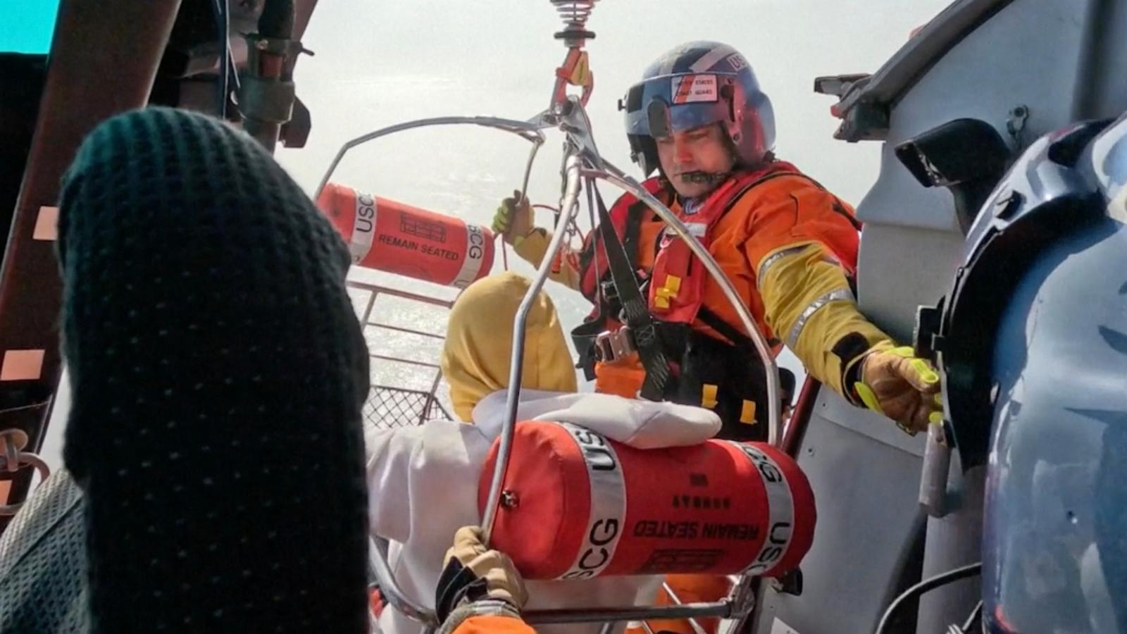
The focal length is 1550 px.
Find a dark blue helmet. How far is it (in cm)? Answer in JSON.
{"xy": [699, 101], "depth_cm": 315.9}
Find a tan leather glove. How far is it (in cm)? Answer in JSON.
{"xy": [478, 580], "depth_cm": 205.4}
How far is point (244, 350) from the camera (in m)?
1.263
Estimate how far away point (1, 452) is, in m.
1.863
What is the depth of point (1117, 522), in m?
1.540
